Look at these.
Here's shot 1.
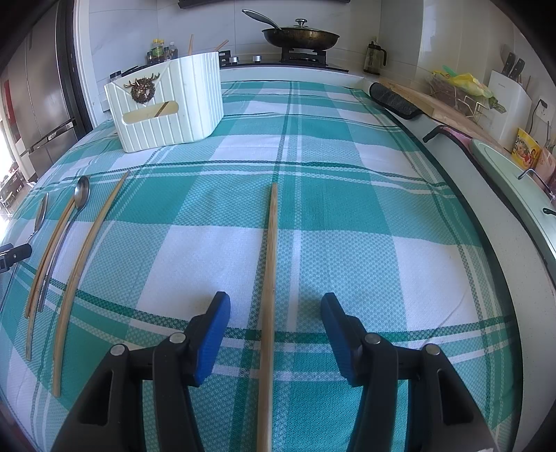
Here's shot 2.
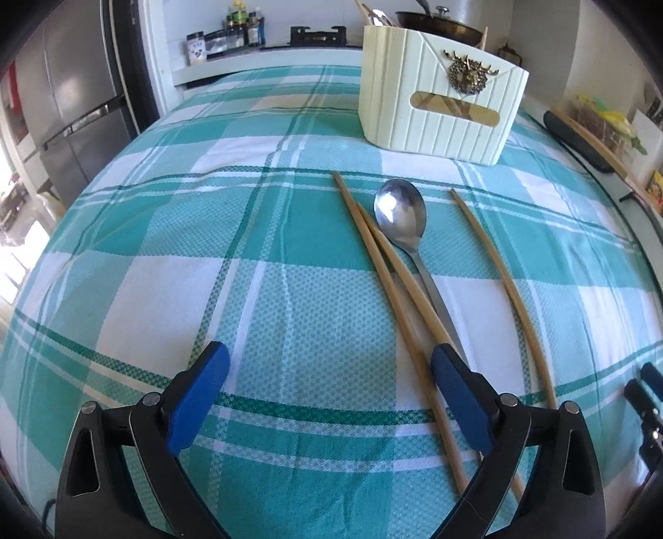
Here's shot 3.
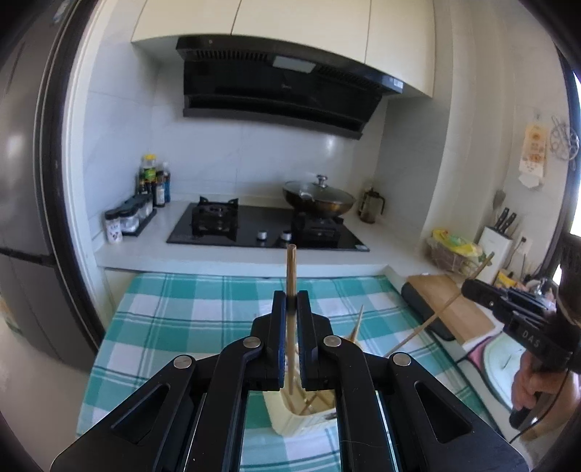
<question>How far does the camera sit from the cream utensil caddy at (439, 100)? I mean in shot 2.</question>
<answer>~17.4 cm.</answer>
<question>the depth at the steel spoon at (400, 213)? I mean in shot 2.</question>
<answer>~14.7 cm.</answer>
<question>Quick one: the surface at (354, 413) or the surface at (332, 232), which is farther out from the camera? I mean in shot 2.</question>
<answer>The surface at (332, 232).</answer>
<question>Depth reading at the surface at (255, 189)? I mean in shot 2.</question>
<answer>~18.2 cm.</answer>
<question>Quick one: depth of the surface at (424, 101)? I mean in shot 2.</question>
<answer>~17.9 cm.</answer>
